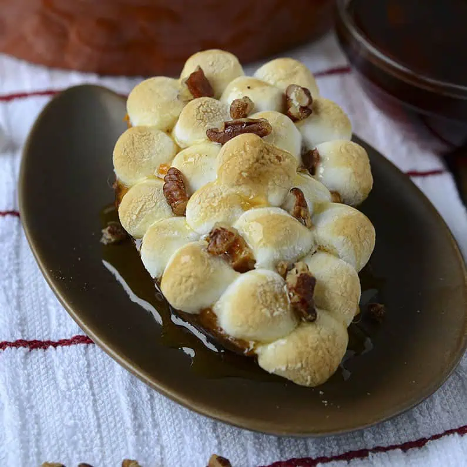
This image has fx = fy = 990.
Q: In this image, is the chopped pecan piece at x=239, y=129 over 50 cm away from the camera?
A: no
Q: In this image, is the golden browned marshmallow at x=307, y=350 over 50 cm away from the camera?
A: no
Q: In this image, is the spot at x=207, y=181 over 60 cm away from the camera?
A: no
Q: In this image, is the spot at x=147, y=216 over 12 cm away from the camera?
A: yes
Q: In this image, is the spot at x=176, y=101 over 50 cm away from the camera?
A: no
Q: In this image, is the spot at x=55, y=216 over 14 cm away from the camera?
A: yes
